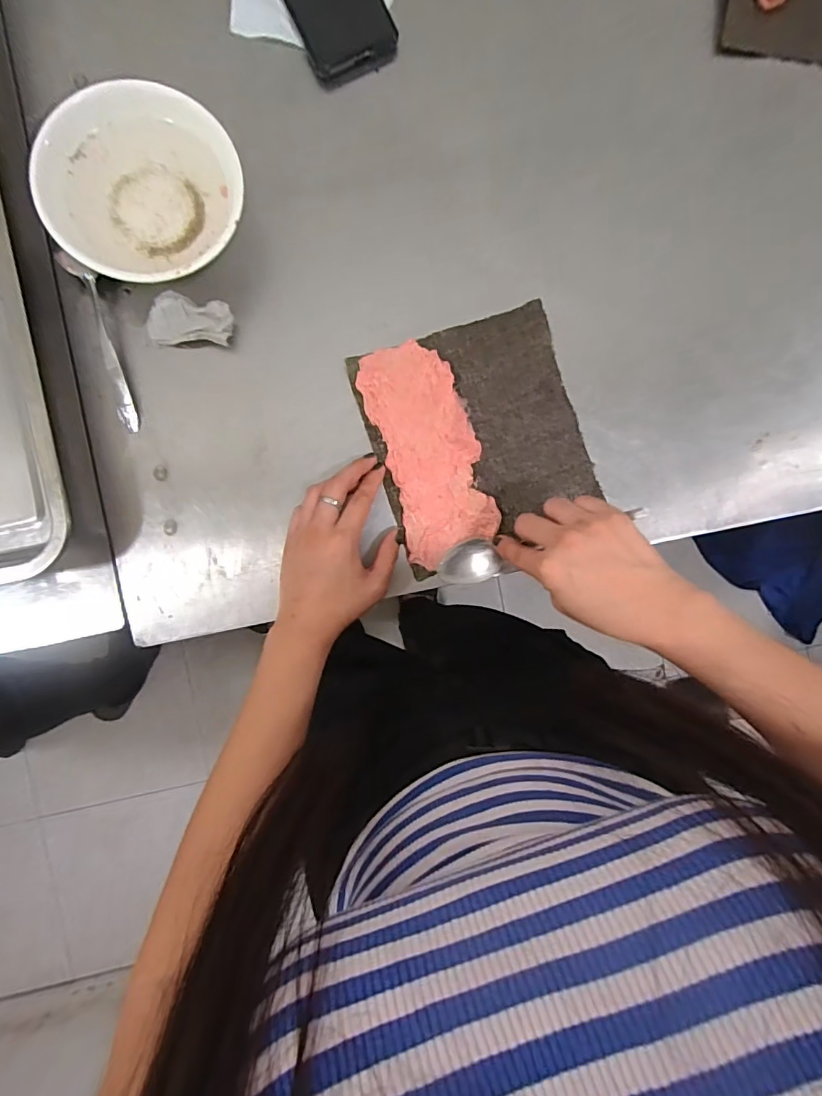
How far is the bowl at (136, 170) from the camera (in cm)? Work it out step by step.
Endpoints: (28, 181), (244, 181)
Actual span ≈ 16.8 cm
Span in pixels = 244 - 28 = 216 px
Focal length ≈ 490 px
Depth = focal length * actual span / span in pixels = 490 * 16.8 / 216 = 38.1 cm
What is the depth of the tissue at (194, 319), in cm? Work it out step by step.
Endpoints: (146, 319), (234, 319)
Actual span ≈ 7.1 cm
Span in pixels = 234 - 146 = 88 px
Depth = focal length * actual span / span in pixels = 490 * 7.1 / 88 = 39.5 cm
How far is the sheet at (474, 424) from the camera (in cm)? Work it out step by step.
Endpoints: (442, 330), (508, 532)
Actual span ≈ 18.4 cm
Span in pixels = sqrt((508 - 442)^2 + (532 - 330)^2) = 213 px
Depth = focal length * actual span / span in pixels = 490 * 18.4 / 213 = 42.3 cm
